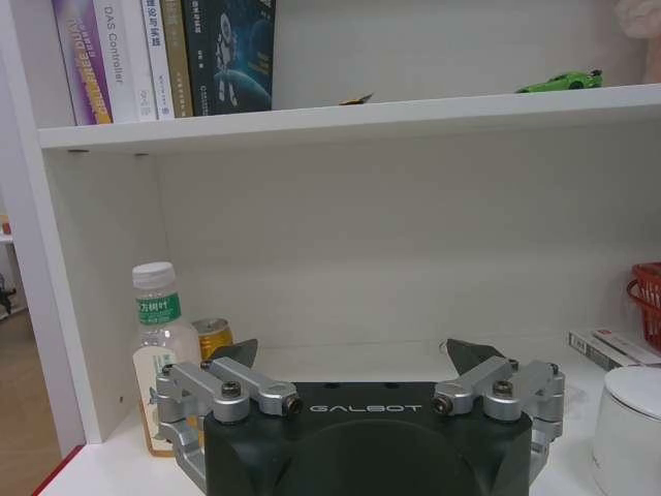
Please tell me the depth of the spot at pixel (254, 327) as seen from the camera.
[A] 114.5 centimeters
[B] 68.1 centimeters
[B]
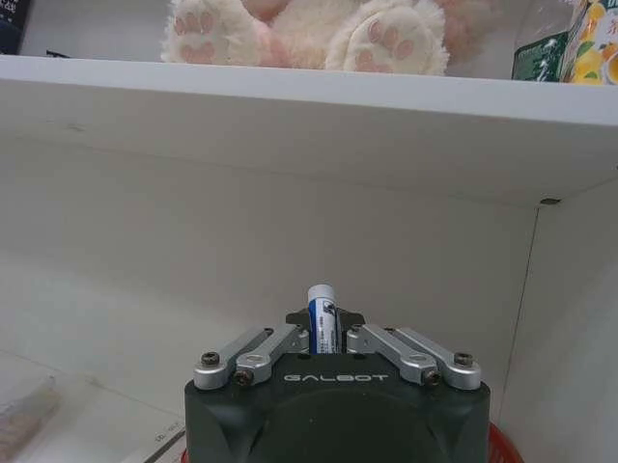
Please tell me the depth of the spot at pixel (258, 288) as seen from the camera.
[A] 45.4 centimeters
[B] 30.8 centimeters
[A]
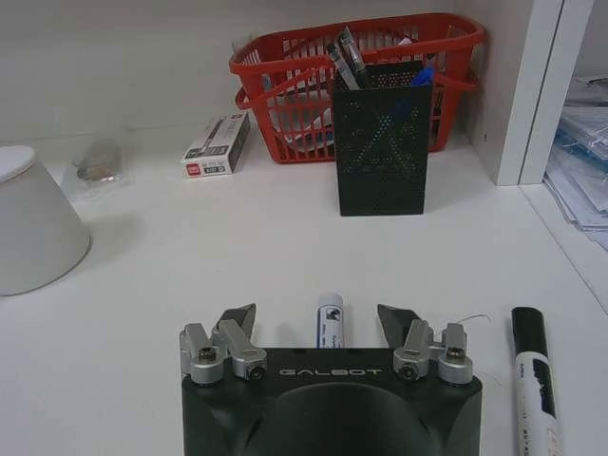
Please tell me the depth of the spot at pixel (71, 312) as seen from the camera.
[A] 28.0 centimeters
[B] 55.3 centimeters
[A]
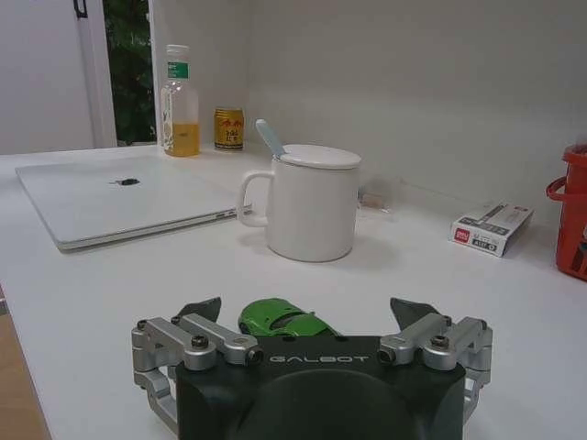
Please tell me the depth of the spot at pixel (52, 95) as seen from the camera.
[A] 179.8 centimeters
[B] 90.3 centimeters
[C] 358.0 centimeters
[A]
